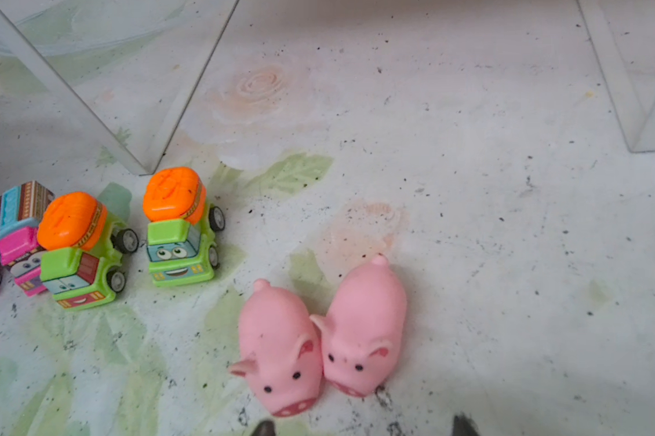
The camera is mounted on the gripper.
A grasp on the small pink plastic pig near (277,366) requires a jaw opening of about 3 centimeters.
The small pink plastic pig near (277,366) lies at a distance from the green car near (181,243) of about 8 centimeters.
